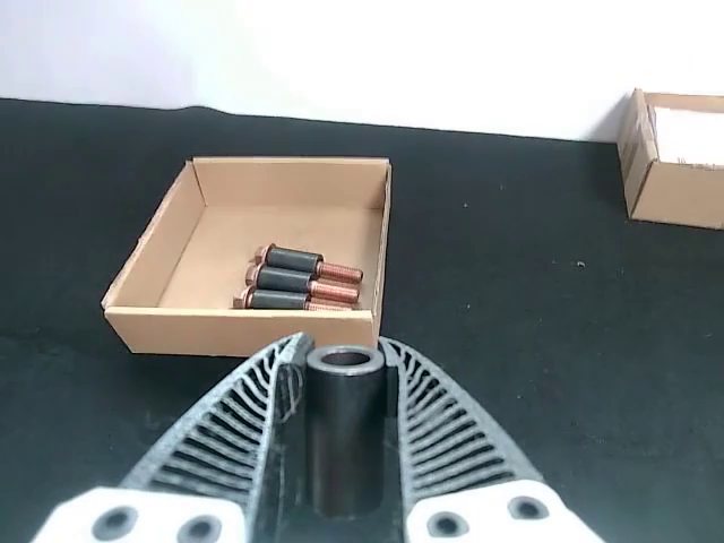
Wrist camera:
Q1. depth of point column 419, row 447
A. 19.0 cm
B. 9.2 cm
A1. B. 9.2 cm

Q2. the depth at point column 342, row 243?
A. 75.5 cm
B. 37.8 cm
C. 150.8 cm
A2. B. 37.8 cm

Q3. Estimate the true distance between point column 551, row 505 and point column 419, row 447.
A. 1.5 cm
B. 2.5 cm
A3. B. 2.5 cm

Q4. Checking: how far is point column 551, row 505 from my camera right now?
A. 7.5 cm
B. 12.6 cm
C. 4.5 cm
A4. A. 7.5 cm

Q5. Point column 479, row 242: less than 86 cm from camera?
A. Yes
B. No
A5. A. Yes

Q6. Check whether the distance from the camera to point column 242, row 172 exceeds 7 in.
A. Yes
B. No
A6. A. Yes

